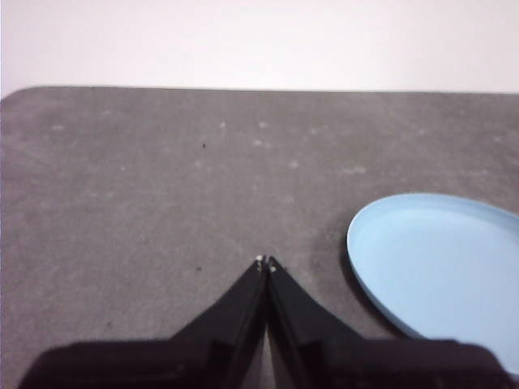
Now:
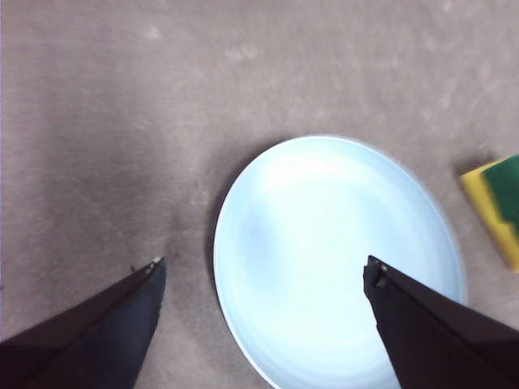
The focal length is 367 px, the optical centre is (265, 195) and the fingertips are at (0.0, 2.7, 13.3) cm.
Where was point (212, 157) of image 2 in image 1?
[339, 217]
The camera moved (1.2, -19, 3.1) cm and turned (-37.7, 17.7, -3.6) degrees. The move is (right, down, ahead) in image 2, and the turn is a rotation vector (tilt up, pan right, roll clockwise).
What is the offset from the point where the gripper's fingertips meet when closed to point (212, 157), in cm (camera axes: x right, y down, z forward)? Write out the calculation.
Match in image 1: (339, 217)
Lens distortion: small
Corrected for the turn = (339, 217) rotated by (37.7, -17.7, 3.6) degrees = (230, -53)
Disparity in y = -53 - 157 = -210 px
Pixels from centre = -53 - 195 = -248 px
Depth = (focal length * move down - pixels from centre * move ahead) / disparity = (367 * (-19) - (-248) * 3.1) / (-210) = (-6973 - (-768.8)) / (-210) = -6204.2 / (-210) = 29.5 cm
Right of the camera = (x - centre x) * depth / focal length = (212 - 265) * 29.5 / 367 = -4.3 cm
Down from the camera = (y - centre y) * depth / focal length = (157 - 195) * 29.5 / 367 = -3.1 cm
Offset = (right, down, depth) - fingertips = (-4.3, -3.1, 29.5) - (0.0, 2.7, 13.3) = (-4.3, -5.8, 16.2) cm
Between the fingers? no
